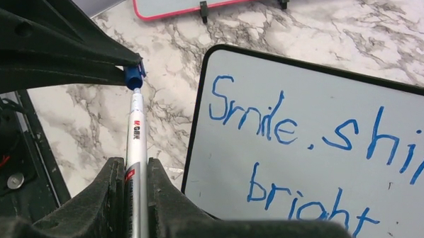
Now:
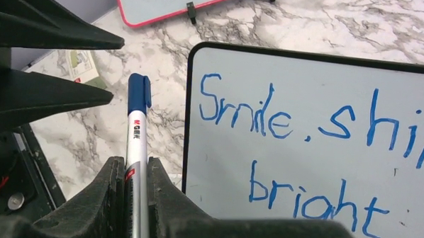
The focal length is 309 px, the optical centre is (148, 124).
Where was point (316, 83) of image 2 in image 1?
[325, 95]
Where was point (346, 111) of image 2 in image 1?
[350, 124]
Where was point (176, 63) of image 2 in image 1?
[184, 60]
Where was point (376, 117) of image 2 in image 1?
[378, 132]
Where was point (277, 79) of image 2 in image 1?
[288, 87]
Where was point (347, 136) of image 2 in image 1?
[348, 148]
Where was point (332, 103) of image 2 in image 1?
[339, 115]
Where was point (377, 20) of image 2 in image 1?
[383, 38]
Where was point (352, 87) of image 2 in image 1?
[359, 102]
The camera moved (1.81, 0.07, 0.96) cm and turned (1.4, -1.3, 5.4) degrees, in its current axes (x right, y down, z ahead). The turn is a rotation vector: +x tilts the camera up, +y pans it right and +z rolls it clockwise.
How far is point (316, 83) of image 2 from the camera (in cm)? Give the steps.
Match in image 1: (325, 95)
Lens distortion: small
Corrected for the turn = (325, 95) rotated by (-1.4, 1.3, -5.4) degrees = (331, 85)
Parallax in x = 331 - 316 = 15 px
Pixels from centre = 331 - 148 = 183 px
Depth = (focal length * move right - pixels from centre * move ahead) / parallax = (309 * 1.81 - 183 * 0.96) / 15 = (559.29 - 175.68) / 15 = 383.61 / 15 = 25.6 cm
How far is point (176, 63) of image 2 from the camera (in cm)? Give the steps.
Match in image 1: (184, 60)
Lens distortion: small
Corrected for the turn = (184, 60) rotated by (-1.4, 1.3, -5.4) degrees = (185, 64)
Parallax in x = 185 - 176 = 9 px, too small to triangulate
Estimated depth ~ 56.7 cm
